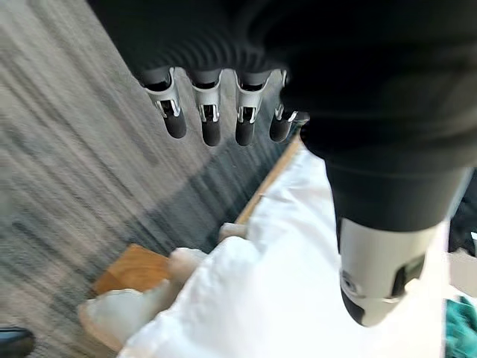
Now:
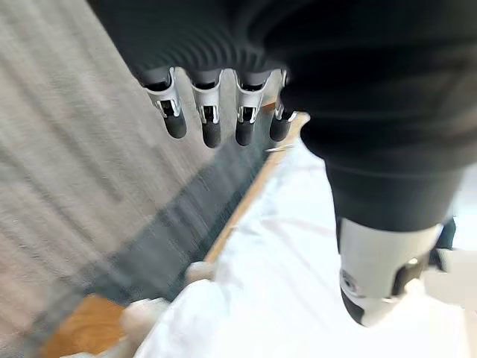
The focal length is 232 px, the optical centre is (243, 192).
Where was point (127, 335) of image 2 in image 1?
[172, 275]
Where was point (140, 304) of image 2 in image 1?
[182, 251]
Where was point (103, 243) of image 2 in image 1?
[142, 200]
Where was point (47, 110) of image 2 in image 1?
[92, 72]
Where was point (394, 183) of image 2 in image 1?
on the gripper
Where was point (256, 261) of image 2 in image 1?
[285, 223]
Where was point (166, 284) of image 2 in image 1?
[196, 244]
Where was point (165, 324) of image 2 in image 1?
[208, 266]
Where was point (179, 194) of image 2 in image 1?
[208, 162]
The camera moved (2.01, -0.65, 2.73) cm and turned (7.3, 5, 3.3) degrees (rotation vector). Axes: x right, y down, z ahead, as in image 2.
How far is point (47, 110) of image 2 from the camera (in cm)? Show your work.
Match in image 1: (92, 72)
Lens distortion: small
Without the rotation = (92, 72) rotated by (-7.3, -5, -3.3) degrees = (65, 110)
Disparity in x = 65 - 47 = 18 px
Pixels from centre = 65 - 243 = -178 px
Depth = (focal length * move right - pixels from centre * move ahead) / disparity = (232 * 2.01 - (-178) * 2.73) / 18 = (466.32 - (-485.94)) / 18 = 952.26 / 18 = 52.9 cm
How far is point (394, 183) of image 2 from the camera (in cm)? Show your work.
Match in image 1: it moves with the camera, so can't triangulate
Depth by eye ≈ 5.7 cm
